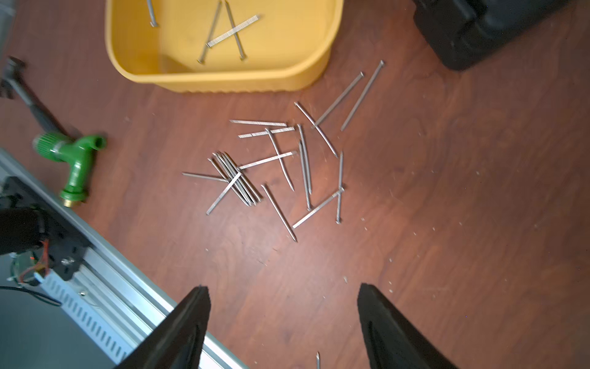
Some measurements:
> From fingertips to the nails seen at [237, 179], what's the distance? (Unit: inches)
7.0
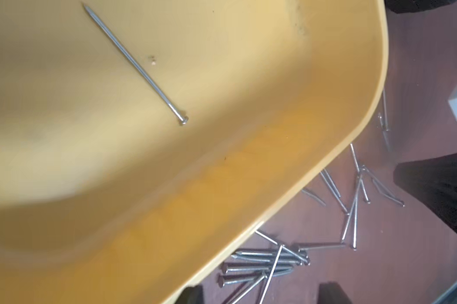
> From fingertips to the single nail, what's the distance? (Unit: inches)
5.0
